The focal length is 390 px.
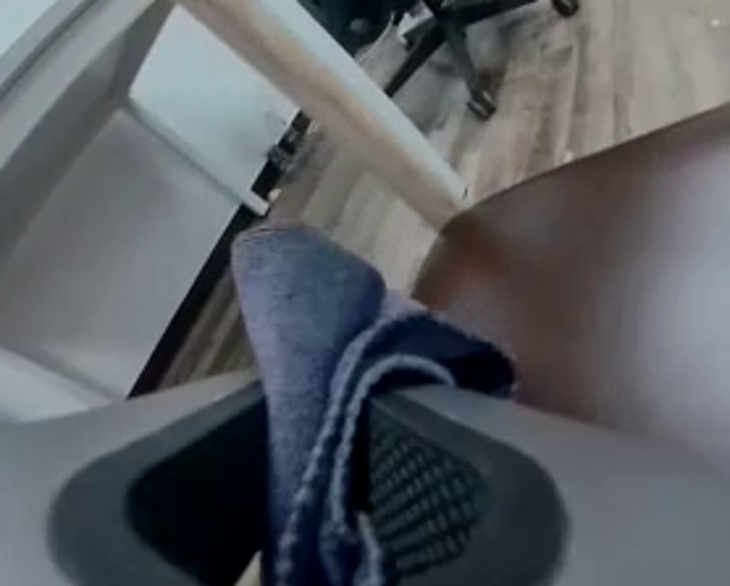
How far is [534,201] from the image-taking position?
0.640 feet

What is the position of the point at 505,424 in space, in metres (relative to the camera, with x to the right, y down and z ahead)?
(0.029, 0.028, 0.084)

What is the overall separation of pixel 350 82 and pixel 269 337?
0.606 m

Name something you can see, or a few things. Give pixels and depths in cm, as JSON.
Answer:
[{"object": "cloth", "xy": [313, 395], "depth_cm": 9.4}]

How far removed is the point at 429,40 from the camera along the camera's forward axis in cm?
100.3

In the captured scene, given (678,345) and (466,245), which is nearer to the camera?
(678,345)

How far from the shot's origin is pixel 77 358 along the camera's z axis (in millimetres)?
1157

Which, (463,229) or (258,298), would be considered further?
(463,229)

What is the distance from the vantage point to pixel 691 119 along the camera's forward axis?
5.70 inches

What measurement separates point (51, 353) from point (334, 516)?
4.645 ft

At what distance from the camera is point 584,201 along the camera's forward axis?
17.4 cm

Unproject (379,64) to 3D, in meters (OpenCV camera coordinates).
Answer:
(0.072, -0.901, 1.408)

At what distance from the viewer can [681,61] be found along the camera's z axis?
55.4 cm

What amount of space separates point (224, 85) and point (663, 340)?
5.286 ft

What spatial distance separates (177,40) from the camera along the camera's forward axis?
1.187 meters

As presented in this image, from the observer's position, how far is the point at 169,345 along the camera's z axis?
4.455 ft

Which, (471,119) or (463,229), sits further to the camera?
(471,119)

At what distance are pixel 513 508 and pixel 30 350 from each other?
4.825ft
